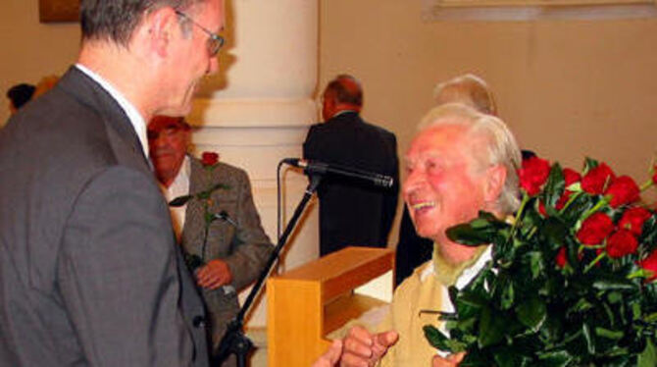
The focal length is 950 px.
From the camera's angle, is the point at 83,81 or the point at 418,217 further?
the point at 418,217

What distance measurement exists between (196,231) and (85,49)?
6.64 ft

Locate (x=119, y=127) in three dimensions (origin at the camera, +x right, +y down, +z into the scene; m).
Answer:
(-0.39, -0.10, 1.75)

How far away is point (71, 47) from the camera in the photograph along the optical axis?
907 centimetres

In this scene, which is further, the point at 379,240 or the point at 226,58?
the point at 379,240

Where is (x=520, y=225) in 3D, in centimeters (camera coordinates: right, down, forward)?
(40, 9, 197)

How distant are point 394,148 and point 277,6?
2.21 meters

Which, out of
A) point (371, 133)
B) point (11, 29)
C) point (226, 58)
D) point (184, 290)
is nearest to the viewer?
point (184, 290)

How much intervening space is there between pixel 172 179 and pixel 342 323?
43.2 inches

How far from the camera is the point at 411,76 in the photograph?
8367mm

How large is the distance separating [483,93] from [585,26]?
4075 mm

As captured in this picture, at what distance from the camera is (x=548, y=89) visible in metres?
8.12

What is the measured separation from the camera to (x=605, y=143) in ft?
26.3

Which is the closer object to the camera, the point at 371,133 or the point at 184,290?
the point at 184,290

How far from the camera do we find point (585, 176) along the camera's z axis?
1983 mm

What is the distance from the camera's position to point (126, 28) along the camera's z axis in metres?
1.77

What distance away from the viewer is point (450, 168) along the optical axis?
2.64 metres

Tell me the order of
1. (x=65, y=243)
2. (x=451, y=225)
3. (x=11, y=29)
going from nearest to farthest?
(x=65, y=243), (x=451, y=225), (x=11, y=29)

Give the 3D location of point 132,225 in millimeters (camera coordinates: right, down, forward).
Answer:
(-322, 69, 1556)

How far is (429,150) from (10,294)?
1.38 meters

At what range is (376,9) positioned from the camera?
27.5 feet

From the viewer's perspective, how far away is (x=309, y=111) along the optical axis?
175 inches

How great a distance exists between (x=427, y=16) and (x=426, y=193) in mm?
5863
